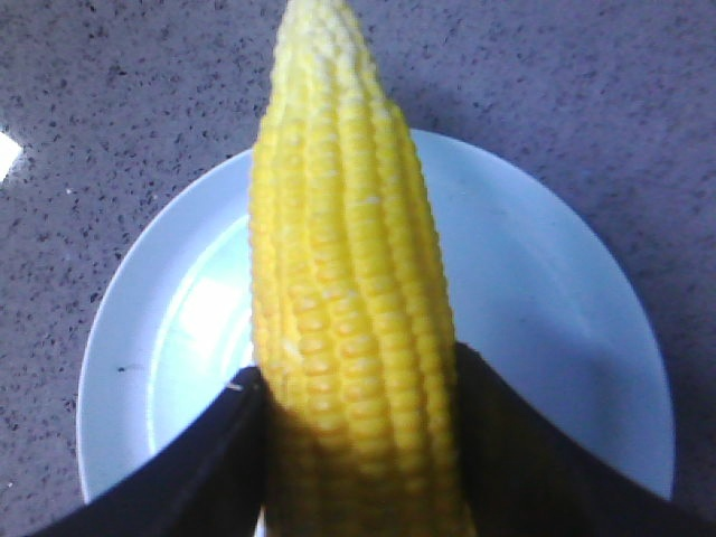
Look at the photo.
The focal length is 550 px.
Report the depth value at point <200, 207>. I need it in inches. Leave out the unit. 7.8
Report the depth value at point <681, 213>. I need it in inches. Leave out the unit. 7.4
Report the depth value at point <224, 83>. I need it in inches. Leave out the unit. 8.6
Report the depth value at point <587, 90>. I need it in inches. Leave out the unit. 7.9
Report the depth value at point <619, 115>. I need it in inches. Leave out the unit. 7.8
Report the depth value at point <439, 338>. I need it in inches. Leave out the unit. 3.9
